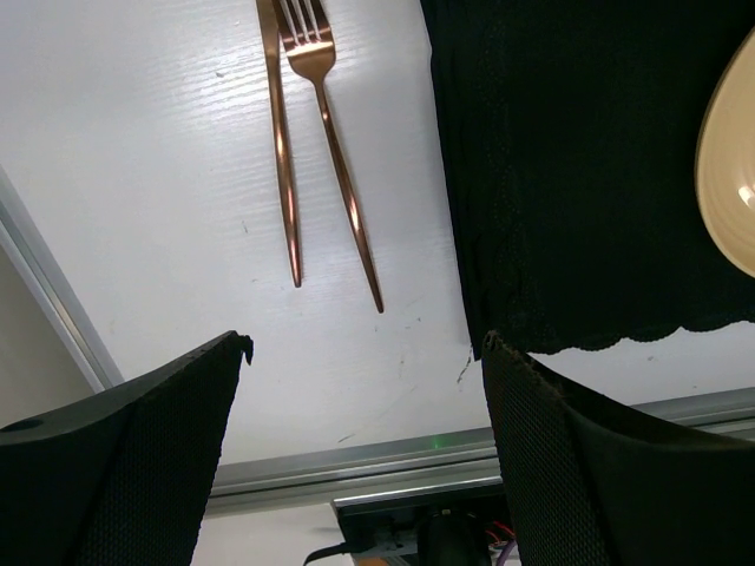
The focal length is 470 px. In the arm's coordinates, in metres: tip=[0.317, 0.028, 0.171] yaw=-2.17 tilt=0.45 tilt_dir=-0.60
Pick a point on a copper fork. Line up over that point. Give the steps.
Copper fork: at (342, 175)
Where the gripper would land: (369, 207)
Gap right in the picture ≈ -0.016 m
Gap up in the picture ≈ 0.022 m
Picture right, in the arm's axes = (cos(yaw), sin(yaw)) = (cos(-2.17), sin(-2.17)) = (-0.564, -0.826)
Picture up, in the arm's axes = (-sin(yaw), cos(yaw)) = (0.826, -0.564)
Move = gap right × picture right + gap up × picture up = -0.016 × (-0.564, -0.826) + 0.022 × (0.826, -0.564) = (0.027, 0.001) m
Target = tip + move = (0.317, 0.028) + (0.027, 0.001) = (0.344, 0.029) m
Length of the move = √(0.027² + 0.001²) = 0.027 m
Already lined up (within 0.02 m)? 0.027 ≥ 0.02, so no
